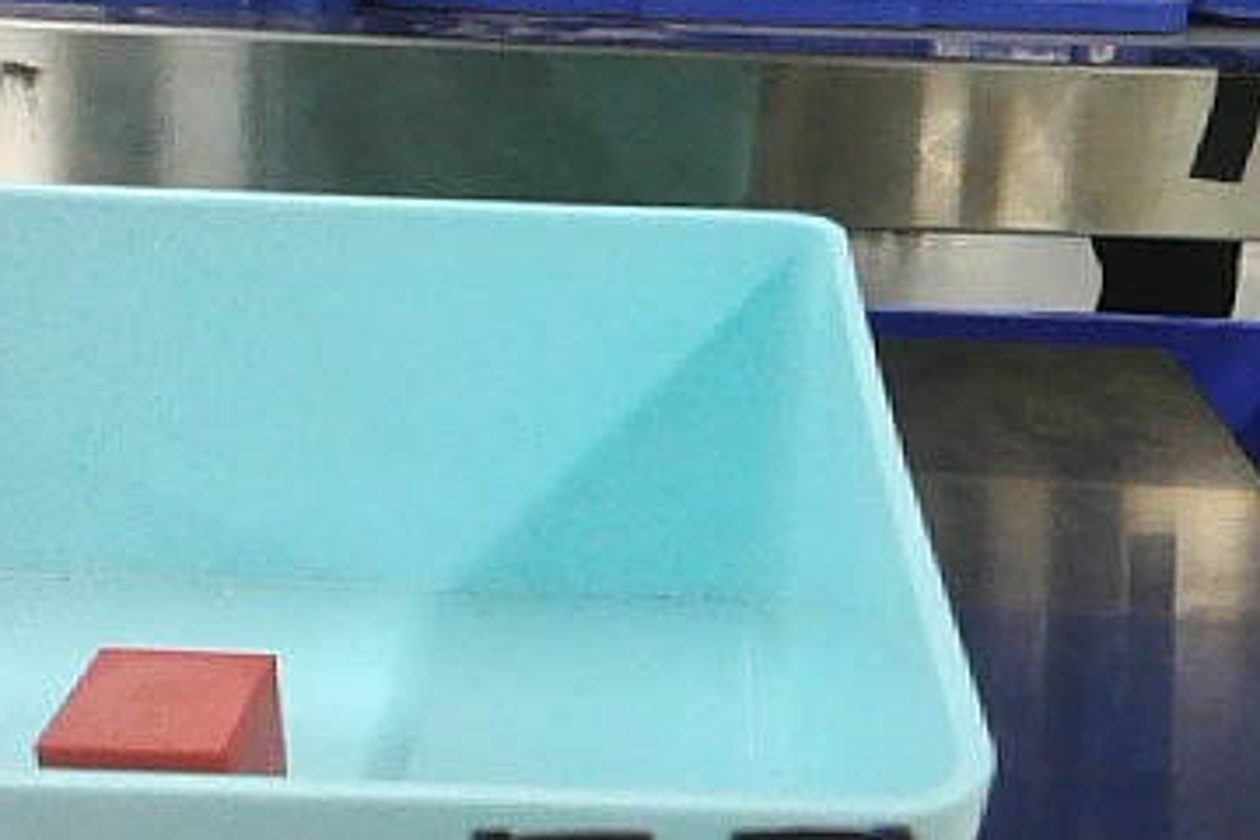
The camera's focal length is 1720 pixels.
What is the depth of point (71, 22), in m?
0.578
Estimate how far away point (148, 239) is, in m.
0.404
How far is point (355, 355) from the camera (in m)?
0.415
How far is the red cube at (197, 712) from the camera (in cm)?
32.1
